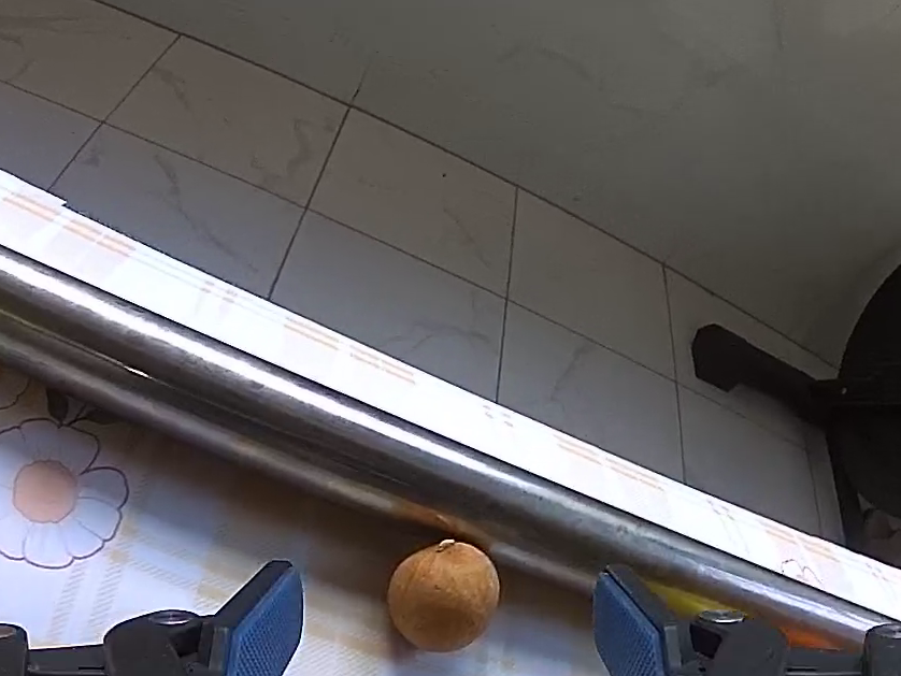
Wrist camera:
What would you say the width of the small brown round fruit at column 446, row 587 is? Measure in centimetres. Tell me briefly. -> That'd be about 2.8 centimetres.
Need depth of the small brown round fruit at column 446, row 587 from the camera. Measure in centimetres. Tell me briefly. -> I'd estimate 18.8 centimetres.
